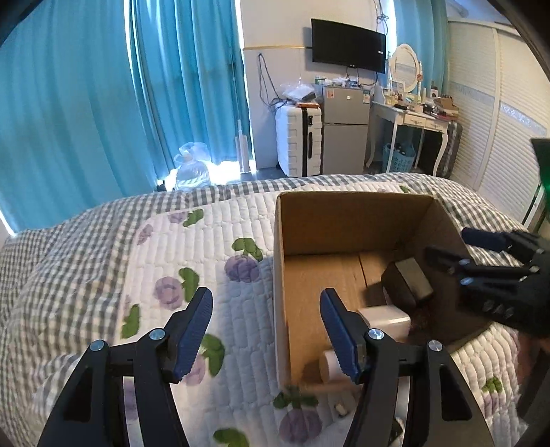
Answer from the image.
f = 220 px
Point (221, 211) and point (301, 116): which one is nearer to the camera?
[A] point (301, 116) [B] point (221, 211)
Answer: B
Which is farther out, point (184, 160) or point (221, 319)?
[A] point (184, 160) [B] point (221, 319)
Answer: A
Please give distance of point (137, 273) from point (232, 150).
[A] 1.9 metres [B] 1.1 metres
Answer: A
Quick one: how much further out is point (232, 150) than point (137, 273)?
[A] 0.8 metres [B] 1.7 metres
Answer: B
